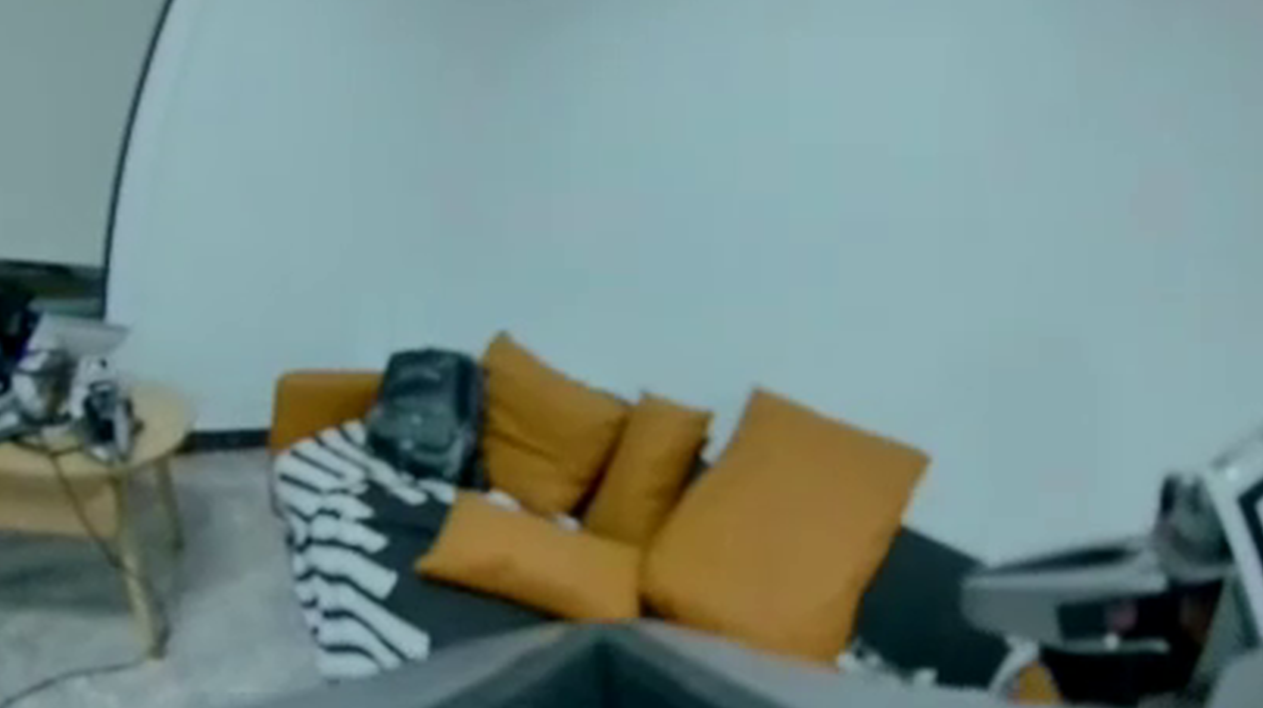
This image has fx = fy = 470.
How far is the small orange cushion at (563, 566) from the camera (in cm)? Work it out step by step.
Real size ~ 34.4 cm
Edges: (442, 530), (642, 590)
Size in the image = sqrt((642 - 442)**2 + (590 - 530)**2) = 209 px
Depth = focal length * real size / size in the image = 470 * 34.4 / 209 = 77.4 cm
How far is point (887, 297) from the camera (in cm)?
85.4
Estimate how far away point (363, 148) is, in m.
1.412
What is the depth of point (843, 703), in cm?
6.2
